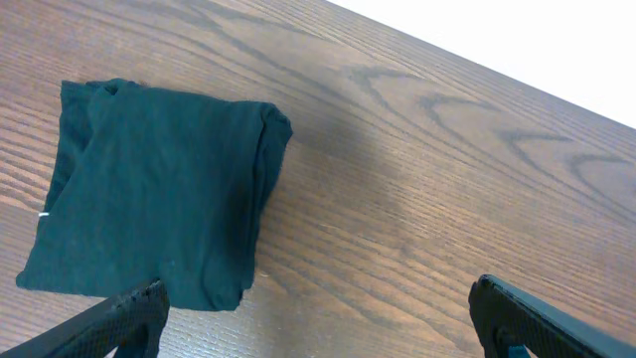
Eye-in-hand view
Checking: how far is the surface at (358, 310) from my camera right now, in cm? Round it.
approximately 28 centimetres

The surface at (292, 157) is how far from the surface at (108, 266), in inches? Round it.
approximately 7 inches

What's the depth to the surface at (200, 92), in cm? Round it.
approximately 32 centimetres

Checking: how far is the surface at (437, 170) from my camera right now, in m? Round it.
approximately 0.35 metres

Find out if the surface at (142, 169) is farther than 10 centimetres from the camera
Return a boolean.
true

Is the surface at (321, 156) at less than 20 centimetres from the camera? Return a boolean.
false

